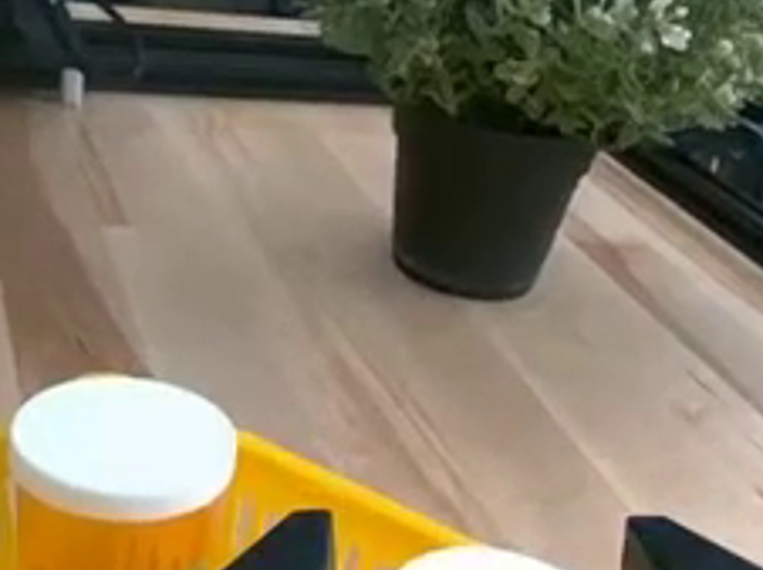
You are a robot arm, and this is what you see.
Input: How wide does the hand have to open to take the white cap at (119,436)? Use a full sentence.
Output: The real width of the white cap at (119,436) is roughly 4.3 centimetres.
